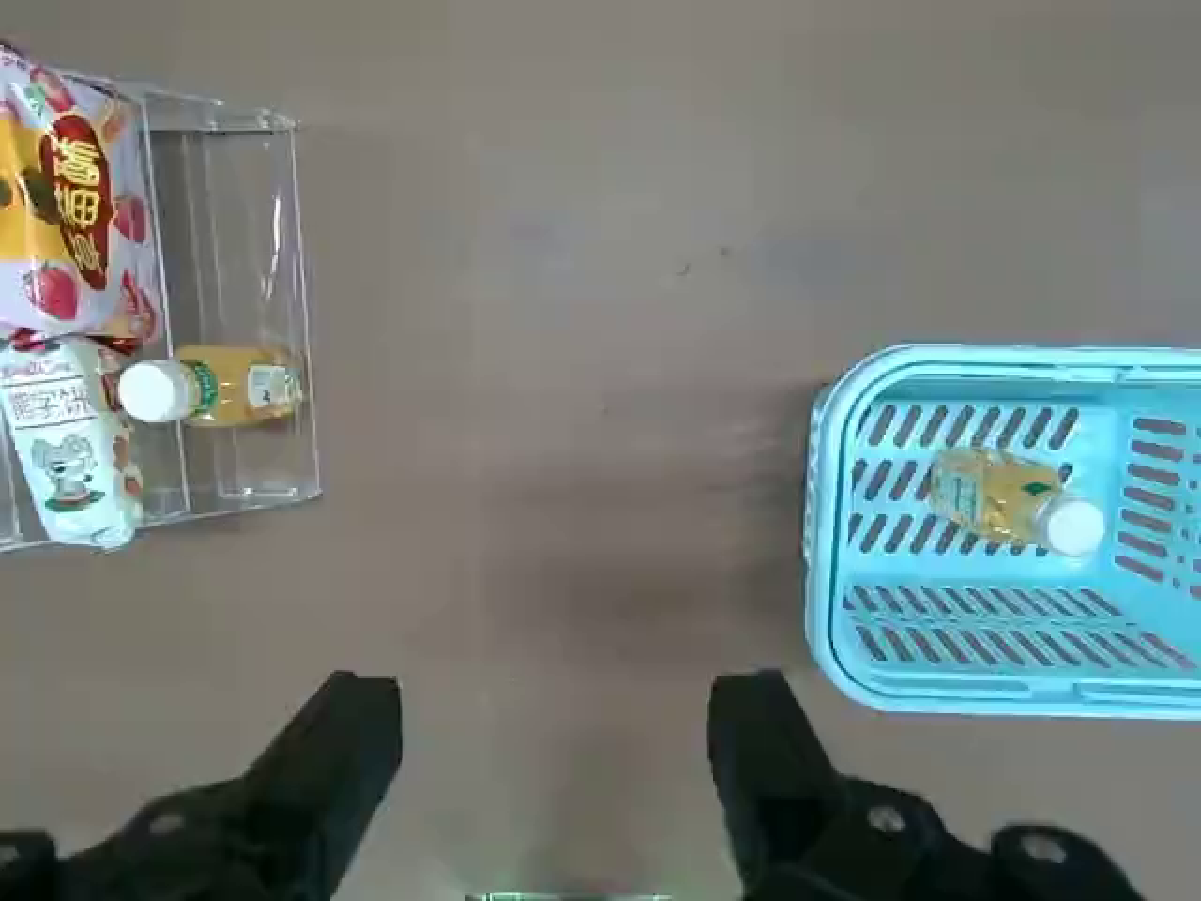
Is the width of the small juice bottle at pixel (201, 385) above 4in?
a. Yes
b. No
b
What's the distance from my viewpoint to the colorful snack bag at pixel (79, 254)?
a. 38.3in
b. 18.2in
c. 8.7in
b
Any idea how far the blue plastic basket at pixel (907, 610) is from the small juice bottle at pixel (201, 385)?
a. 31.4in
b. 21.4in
b
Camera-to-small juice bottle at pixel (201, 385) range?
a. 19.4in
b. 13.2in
a
